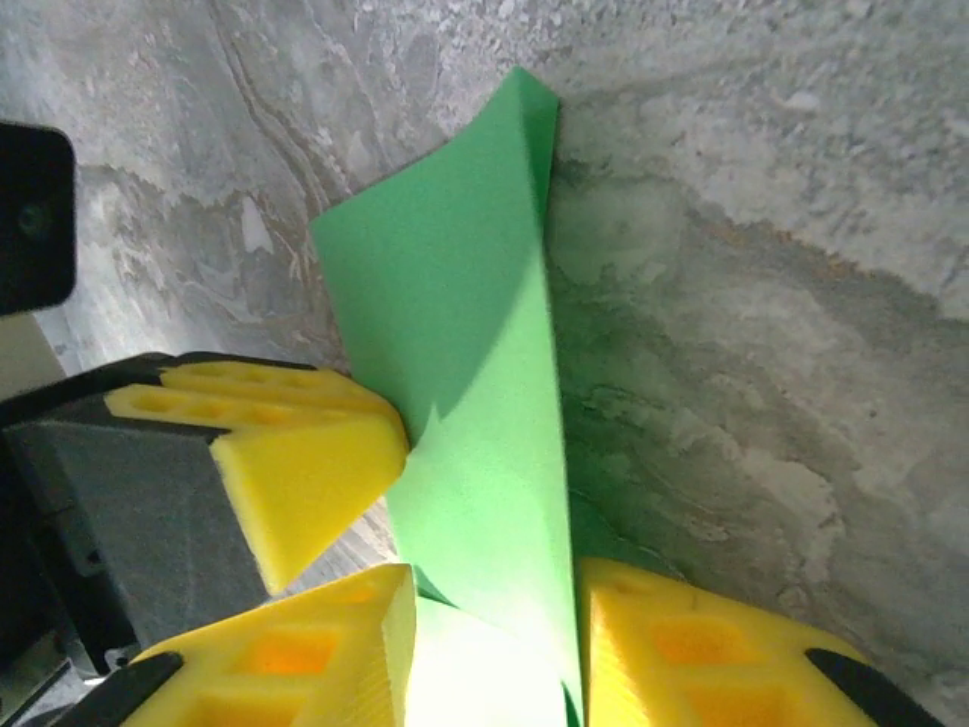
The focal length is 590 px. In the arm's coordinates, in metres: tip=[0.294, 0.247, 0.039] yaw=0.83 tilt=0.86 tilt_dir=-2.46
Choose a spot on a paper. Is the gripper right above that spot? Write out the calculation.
Paper: pixel (471, 380)
Spot straight below the gripper: (590, 527)
Offset right in the picture ≈ -0.028 m
Offset up in the picture ≈ 0.023 m
Picture right, in the arm's axes = (cos(yaw), sin(yaw)) = (cos(0.83), sin(0.83)) = (0.675, 0.738)
Picture up, in the arm's axes = (-sin(yaw), cos(yaw)) = (-0.738, 0.675)
Move = offset right × picture right + offset up × picture up = -0.028 × (0.675, 0.738) + 0.023 × (-0.738, 0.675) = (-0.036, -0.005) m
Goal = tip + move = (0.294, 0.247) + (-0.036, -0.005) = (0.258, 0.242) m
Length of the move = √((-0.036)² + (-0.005)²) = 0.036 m
Lined up (within 0.02 m)? 0.036 ≥ 0.02, so no
